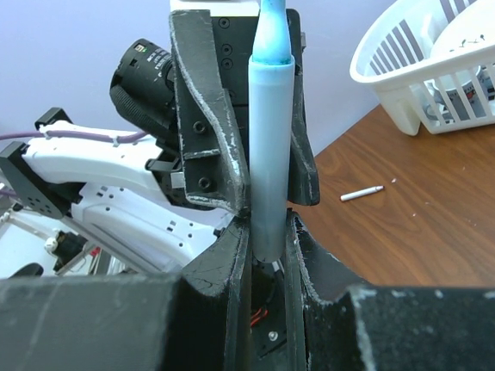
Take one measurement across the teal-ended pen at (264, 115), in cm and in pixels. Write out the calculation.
Actual size ≈ 1.3 cm
Endpoints: (249, 115), (291, 115)
Size in pixels = 291 − 249 = 42 px
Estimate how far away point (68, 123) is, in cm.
39.9
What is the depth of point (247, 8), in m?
0.205
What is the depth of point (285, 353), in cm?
47.5
